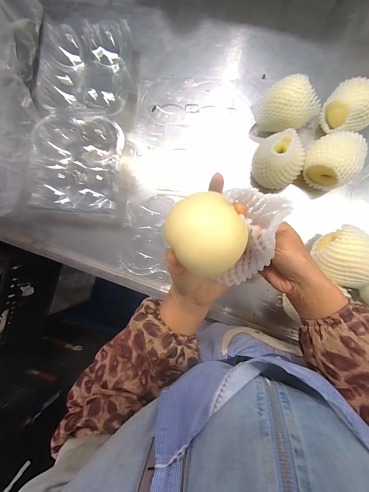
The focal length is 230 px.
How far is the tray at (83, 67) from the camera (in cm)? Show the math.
Edges: (38, 67), (129, 67)
Actual size ≈ 19.6 cm
Apparent size = 129 − 38 = 91 px
Depth = focal length × actual size ÷ apparent size = 230 × 19.6 ÷ 91 = 49.5 cm
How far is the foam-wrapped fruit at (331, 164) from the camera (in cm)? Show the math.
Edges: (304, 161), (364, 161)
Actual size ≈ 10.7 cm
Apparent size = 364 − 304 = 60 px
Depth = focal length × actual size ÷ apparent size = 230 × 10.7 ÷ 60 = 41.0 cm
